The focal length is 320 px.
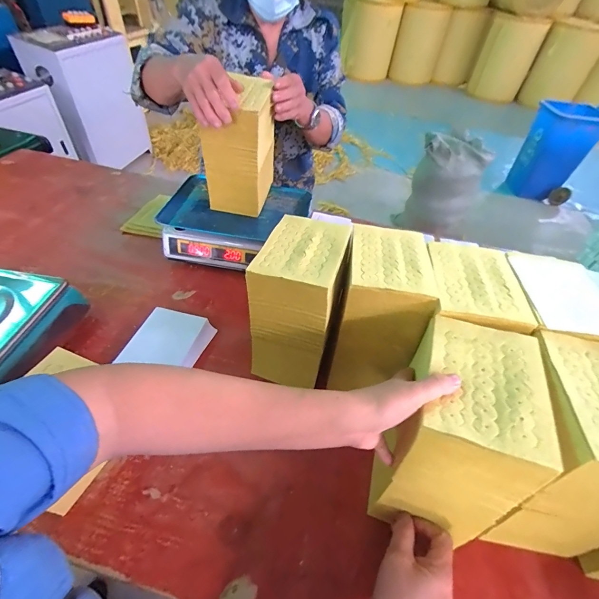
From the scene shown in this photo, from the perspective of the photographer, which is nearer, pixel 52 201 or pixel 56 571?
pixel 56 571

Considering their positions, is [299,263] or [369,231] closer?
[299,263]

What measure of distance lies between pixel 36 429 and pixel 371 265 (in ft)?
1.29

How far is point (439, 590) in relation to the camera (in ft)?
1.09

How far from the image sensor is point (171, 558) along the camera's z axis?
1.296 ft

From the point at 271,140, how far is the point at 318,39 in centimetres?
41.5

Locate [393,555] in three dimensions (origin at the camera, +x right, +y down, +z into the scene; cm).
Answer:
(10.3, 28.0, 35.0)

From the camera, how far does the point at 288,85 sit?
67.1 centimetres

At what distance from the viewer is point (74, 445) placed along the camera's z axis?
0.23 m

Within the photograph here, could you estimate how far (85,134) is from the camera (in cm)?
216.0

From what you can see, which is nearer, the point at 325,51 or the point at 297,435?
the point at 297,435

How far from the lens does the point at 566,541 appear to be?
0.40 metres

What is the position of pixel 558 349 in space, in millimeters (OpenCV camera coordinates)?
(309, 60, 382)

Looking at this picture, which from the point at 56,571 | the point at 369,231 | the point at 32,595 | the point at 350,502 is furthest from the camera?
the point at 369,231

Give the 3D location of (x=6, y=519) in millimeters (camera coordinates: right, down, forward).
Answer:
(-174, 131, 190)

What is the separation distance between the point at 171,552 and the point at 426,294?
1.511 feet

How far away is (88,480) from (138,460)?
0.211ft

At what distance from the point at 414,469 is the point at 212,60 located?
702 mm

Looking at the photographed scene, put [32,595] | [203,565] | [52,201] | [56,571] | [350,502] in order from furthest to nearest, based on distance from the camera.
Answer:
[52,201], [350,502], [203,565], [56,571], [32,595]

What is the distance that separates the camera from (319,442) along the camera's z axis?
0.31 m

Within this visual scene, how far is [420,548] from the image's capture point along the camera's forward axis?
373mm

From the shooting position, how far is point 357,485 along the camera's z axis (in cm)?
46.0

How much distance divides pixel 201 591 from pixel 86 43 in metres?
2.90
